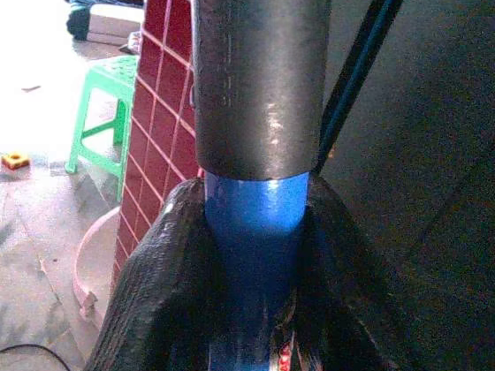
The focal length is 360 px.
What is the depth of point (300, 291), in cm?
7.4
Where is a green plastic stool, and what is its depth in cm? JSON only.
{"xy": [112, 75], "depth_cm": 111.4}
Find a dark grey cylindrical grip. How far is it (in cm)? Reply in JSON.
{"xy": [262, 11], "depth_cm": 5.6}
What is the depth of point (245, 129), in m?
0.061
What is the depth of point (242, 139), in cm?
6.1
